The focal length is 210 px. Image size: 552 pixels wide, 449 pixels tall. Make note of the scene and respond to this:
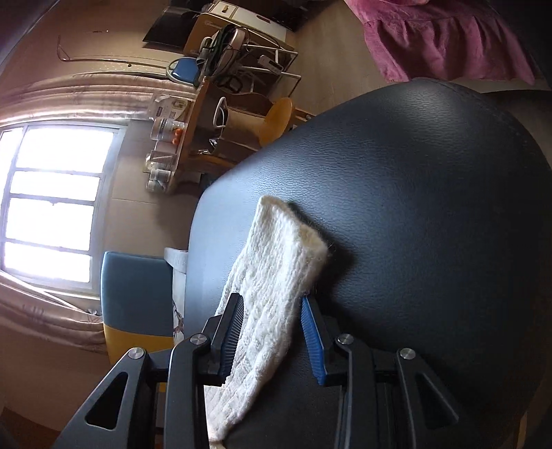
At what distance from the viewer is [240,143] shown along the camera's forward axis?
874 mm

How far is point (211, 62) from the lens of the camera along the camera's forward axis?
2.809ft

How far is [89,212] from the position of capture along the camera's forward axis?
3.162 ft

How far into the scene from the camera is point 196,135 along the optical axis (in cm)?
84.6

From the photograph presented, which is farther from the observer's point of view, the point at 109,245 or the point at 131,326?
the point at 109,245

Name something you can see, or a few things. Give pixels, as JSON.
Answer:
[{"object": "sleeve", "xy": [276, 273]}]

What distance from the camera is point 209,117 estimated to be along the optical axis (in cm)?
87.8

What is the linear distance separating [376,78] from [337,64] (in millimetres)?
345

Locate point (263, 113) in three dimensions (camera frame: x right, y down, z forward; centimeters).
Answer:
(-4.8, -70.3, 103.3)

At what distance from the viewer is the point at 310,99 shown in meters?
1.021

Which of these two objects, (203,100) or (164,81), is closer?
(203,100)

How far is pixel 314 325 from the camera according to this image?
0.292ft

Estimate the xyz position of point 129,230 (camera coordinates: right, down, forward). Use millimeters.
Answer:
(-841, -57, 1058)

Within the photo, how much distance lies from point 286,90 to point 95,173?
140.3 centimetres

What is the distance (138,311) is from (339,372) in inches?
42.49

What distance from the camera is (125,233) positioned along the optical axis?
1.045m

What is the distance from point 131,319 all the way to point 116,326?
0.116 meters
